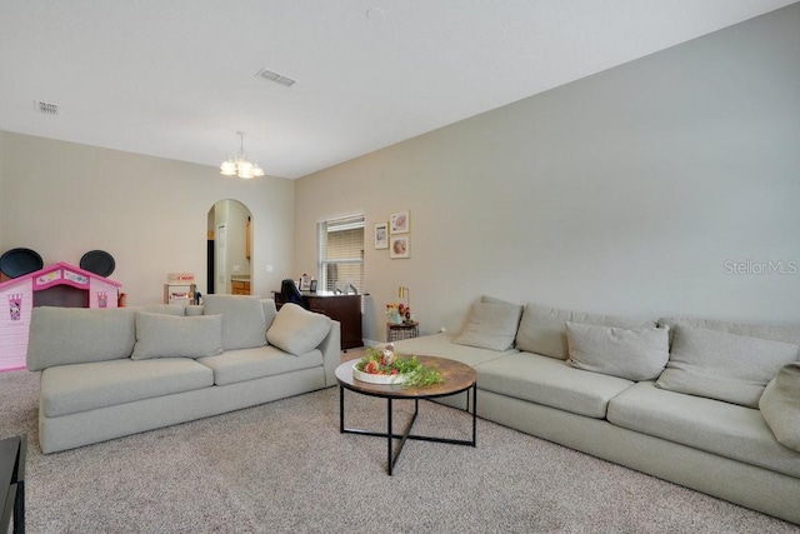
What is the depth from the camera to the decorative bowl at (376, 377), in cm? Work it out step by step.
Opposite edges: (351, 368), (406, 381)
Actual size across the line of sight ≈ 33.2 cm
Size in pixels = √((406 − 351)² + (381 − 368)²) = 57 px
Focal length ≈ 390 px
Depth = focal length × actual size / size in pixels = 390 × 33.2 / 57 = 227.2 cm
